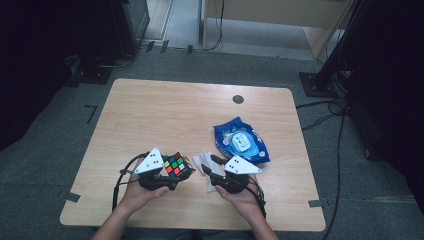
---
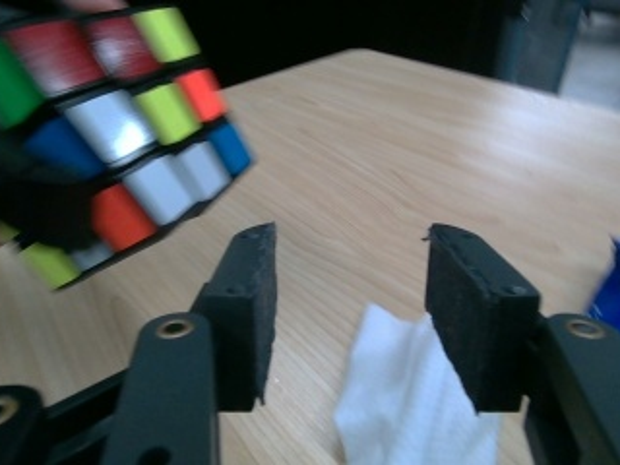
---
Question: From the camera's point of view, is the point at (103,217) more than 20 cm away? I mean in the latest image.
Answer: nope

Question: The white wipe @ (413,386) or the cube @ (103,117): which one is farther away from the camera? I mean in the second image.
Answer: the white wipe

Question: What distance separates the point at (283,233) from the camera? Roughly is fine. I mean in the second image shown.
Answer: 29 cm

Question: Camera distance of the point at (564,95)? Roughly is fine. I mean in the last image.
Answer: 208 cm

